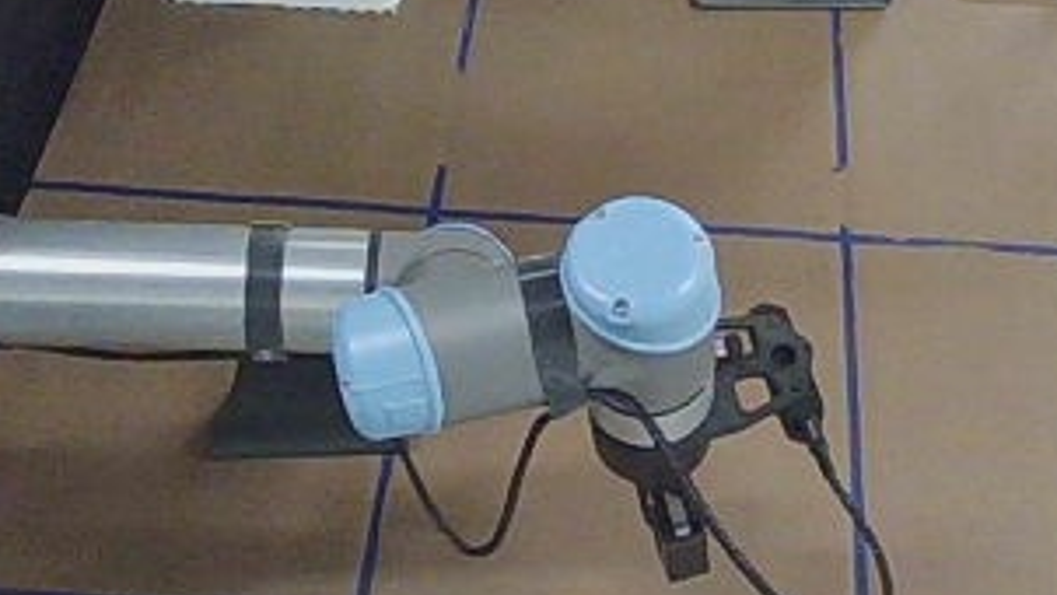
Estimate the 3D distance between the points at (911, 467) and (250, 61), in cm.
79.1
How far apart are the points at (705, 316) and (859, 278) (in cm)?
60.9
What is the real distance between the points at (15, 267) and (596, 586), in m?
0.519
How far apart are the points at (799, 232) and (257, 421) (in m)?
0.530
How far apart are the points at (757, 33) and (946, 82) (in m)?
0.206
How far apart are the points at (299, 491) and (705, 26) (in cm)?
65.9
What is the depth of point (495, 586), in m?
1.037
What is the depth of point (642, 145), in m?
1.304
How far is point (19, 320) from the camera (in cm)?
73.2
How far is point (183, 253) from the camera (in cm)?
74.0
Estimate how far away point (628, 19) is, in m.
1.405
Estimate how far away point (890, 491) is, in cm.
108.6
